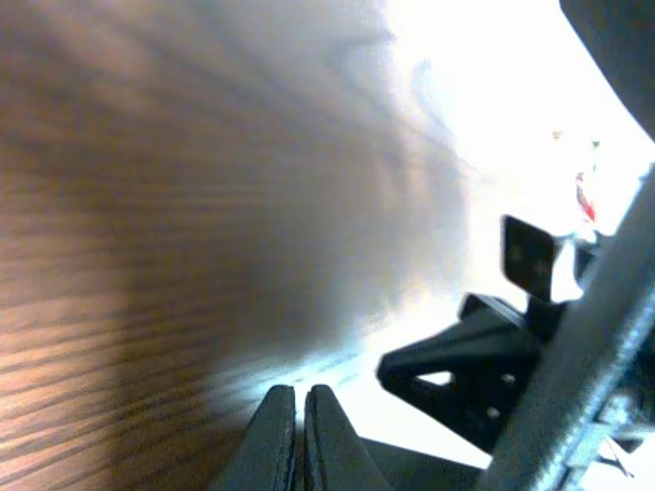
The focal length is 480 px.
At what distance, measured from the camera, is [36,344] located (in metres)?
0.133

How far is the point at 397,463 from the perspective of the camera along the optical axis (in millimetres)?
240

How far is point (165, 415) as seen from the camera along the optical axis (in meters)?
0.177

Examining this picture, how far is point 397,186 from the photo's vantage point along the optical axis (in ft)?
1.214

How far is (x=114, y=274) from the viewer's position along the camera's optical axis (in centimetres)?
15.6

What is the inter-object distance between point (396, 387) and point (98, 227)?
0.171 metres

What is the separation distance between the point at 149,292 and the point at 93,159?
50 millimetres

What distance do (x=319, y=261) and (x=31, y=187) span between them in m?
0.164

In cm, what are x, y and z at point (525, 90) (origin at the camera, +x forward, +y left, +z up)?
(83.9, -33.9, 26.6)

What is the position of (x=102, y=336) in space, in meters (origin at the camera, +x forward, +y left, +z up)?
(0.152, 0.074, -0.030)

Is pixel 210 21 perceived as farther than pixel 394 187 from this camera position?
No

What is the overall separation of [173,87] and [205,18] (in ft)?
0.118

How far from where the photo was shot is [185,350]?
0.607 ft

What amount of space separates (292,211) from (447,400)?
0.135 metres

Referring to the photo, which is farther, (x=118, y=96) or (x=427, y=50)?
(x=427, y=50)

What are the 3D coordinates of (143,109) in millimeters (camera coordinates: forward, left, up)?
(163, 64, 47)

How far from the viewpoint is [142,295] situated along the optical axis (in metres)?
0.166

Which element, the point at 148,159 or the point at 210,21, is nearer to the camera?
the point at 148,159

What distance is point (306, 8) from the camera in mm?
250

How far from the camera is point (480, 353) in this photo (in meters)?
0.251

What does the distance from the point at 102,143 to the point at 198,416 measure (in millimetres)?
113

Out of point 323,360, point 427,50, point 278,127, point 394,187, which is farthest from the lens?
point 427,50

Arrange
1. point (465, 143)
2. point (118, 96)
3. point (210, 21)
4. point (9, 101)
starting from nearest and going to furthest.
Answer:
point (9, 101) < point (118, 96) < point (210, 21) < point (465, 143)
